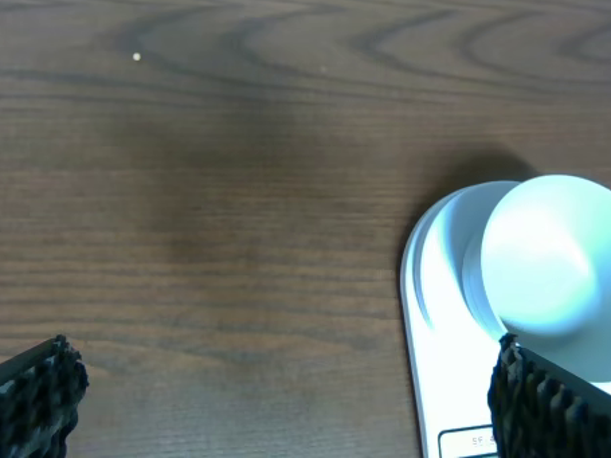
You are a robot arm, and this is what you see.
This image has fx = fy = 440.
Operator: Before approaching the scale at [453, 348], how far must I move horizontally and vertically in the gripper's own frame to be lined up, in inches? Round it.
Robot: 4 in right, then 5 in down
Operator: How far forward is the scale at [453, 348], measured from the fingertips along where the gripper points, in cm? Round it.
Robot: 14 cm
